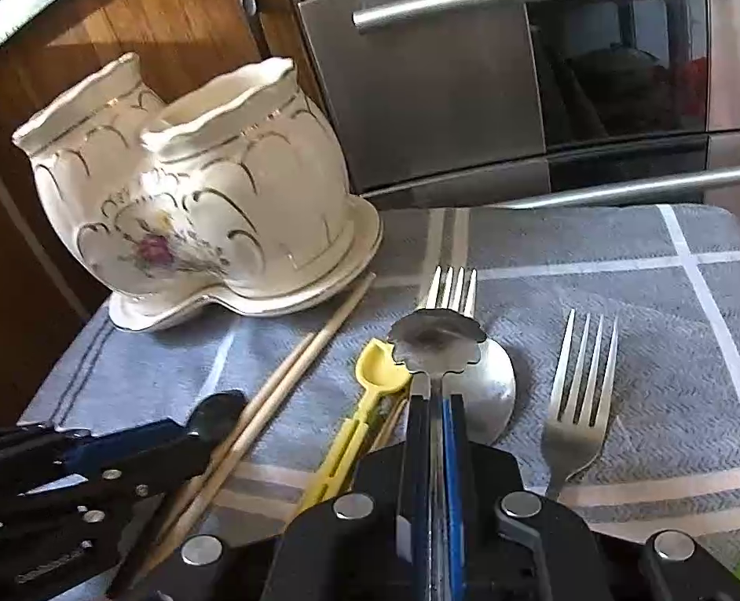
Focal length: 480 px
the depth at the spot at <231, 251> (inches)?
8.3
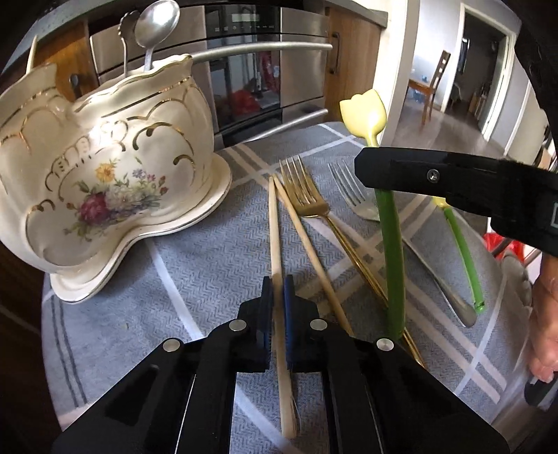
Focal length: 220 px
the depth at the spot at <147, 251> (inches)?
5.6
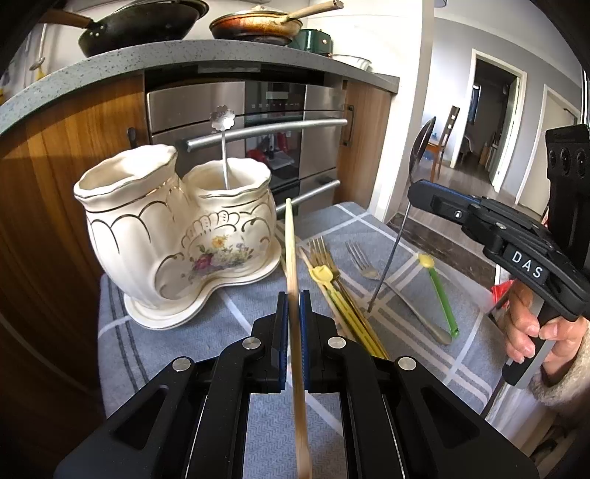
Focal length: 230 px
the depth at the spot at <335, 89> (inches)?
22.2
